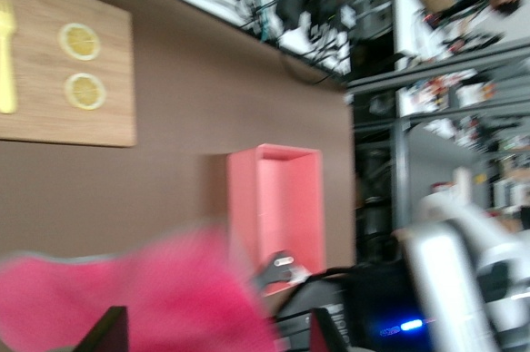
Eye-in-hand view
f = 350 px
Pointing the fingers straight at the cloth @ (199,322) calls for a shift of 1.2 cm left and 1.4 cm down.
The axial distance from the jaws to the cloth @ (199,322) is 2.3 cm.
